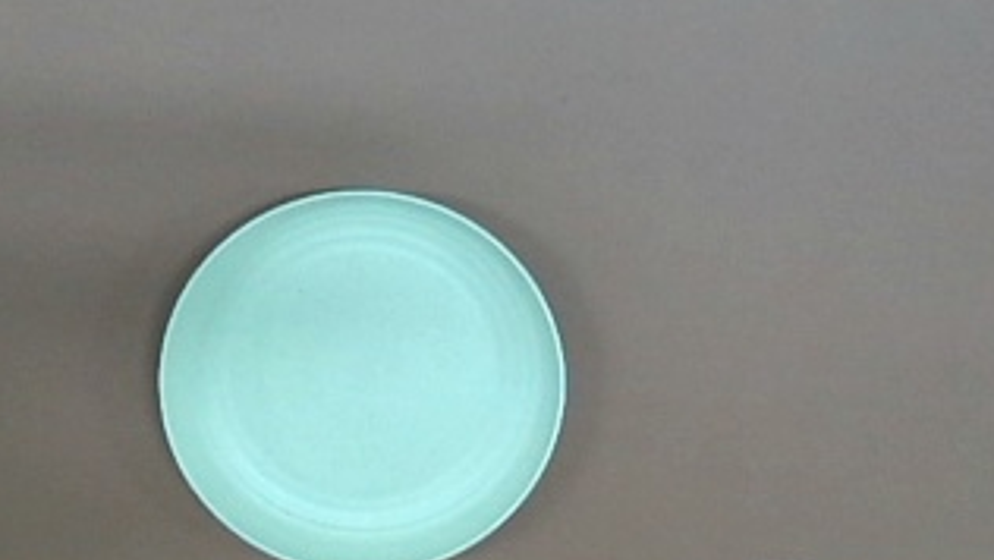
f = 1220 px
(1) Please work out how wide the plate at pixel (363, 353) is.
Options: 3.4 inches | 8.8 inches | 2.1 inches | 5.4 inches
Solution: 8.8 inches
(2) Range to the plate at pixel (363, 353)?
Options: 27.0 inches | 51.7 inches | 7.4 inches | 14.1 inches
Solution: 27.0 inches
